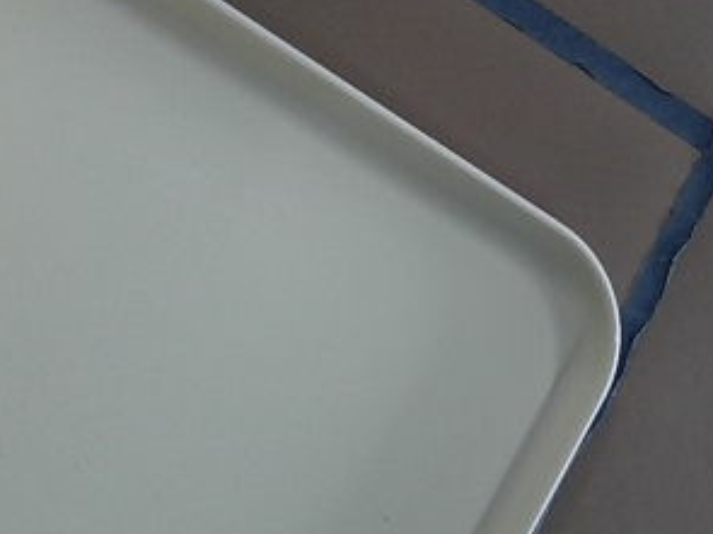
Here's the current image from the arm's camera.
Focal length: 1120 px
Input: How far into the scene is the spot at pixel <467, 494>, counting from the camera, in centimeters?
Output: That's 30.2 centimeters.
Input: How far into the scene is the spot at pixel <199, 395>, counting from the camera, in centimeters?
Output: That's 29.0 centimeters.
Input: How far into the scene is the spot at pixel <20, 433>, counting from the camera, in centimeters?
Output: That's 28.3 centimeters.
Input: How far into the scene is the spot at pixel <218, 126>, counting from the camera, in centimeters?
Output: That's 29.3 centimeters.
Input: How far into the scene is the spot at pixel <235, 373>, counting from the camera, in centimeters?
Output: That's 29.2 centimeters.
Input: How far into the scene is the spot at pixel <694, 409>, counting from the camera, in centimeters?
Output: That's 31.7 centimeters.
